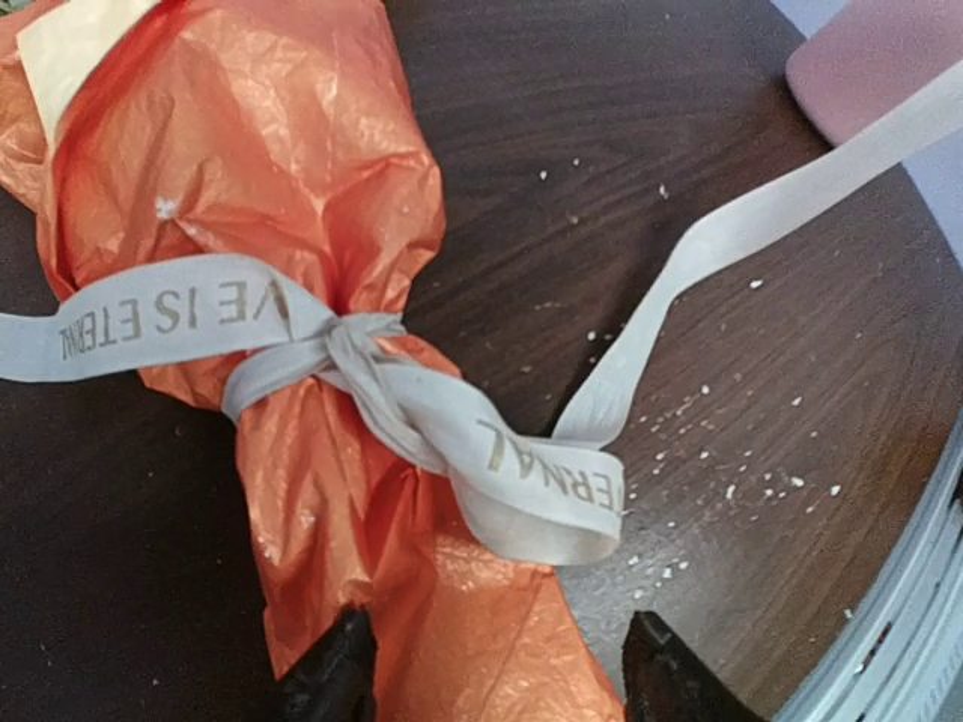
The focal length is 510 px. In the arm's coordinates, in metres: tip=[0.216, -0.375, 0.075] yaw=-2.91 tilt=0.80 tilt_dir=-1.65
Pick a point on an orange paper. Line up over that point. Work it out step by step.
Orange paper: pixel (243, 127)
Spot straight below the gripper: (456, 612)
Offset right in the image ≈ -0.072 m
Offset up in the image ≈ 0.119 m
Image right, in the arm's axes = (cos(yaw), sin(yaw)) = (cos(-2.91), sin(-2.91)) = (-0.973, -0.230)
Image up, in the arm's axes = (-sin(yaw), cos(yaw)) = (0.230, -0.973)
Move = offset right × image right + offset up × image up = -0.072 × (-0.973, -0.230) + 0.119 × (0.230, -0.973) = (0.097, -0.099) m
New position = tip + move = (0.216, -0.375) + (0.097, -0.099) = (0.313, -0.474) m
Distance to move = √(0.097² + (-0.099)²) = 0.139 m
Lined up already (within 0.02 m)? 0.139 ≥ 0.02, so no
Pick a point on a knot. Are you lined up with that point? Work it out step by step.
Knot: pixel (342, 354)
Spot straight below the gripper: (456, 612)
Offset right in the image ≈ -0.034 m
Offset up in the image ≈ 0.058 m
Image right, in the arm's axes = (cos(yaw), sin(yaw)) = (cos(-2.91), sin(-2.91)) = (-0.973, -0.230)
Image up, in the arm's axes = (-sin(yaw), cos(yaw)) = (0.230, -0.973)
Move = offset right × image right + offset up × image up = -0.034 × (-0.973, -0.230) + 0.058 × (0.230, -0.973) = (0.046, -0.049) m
New position = tip + move = (0.216, -0.375) + (0.046, -0.049) = (0.262, -0.424) m
Distance to move = √(0.046² + (-0.049)²) = 0.067 m
Lined up (within 0.02 m)? 0.067 ≥ 0.02, so no
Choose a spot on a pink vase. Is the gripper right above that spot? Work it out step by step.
Pink vase: pixel (880, 48)
Spot straight below the gripper: (456, 612)
Offset right in the image ≈ 0.270 m
Offset up in the image ≈ 0.313 m
Image right, in the arm's axes = (cos(yaw), sin(yaw)) = (cos(-2.91), sin(-2.91)) = (-0.973, -0.230)
Image up, in the arm's axes = (-sin(yaw), cos(yaw)) = (0.230, -0.973)
Move = offset right × image right + offset up × image up = 0.270 × (-0.973, -0.230) + 0.313 × (0.230, -0.973) = (-0.191, -0.367) m
New position = tip + move = (0.216, -0.375) + (-0.191, -0.367) = (0.025, -0.742) m
Distance to move = √((-0.191)² + (-0.367)²) = 0.414 m
Lined up (within 0.02 m)? 0.414 ≥ 0.02, so no
